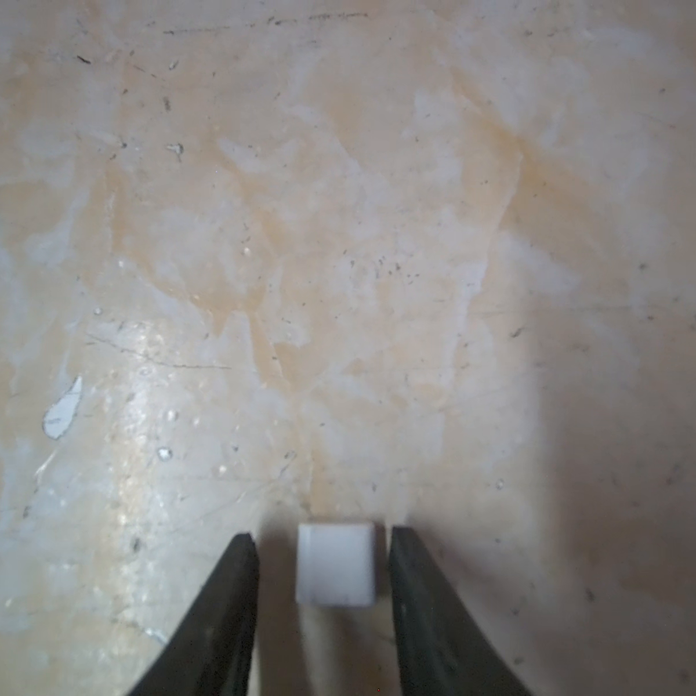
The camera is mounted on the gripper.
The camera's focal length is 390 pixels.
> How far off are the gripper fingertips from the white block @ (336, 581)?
Measured at the fingertips, my distance to the white block @ (336, 581) is 0.5 cm.
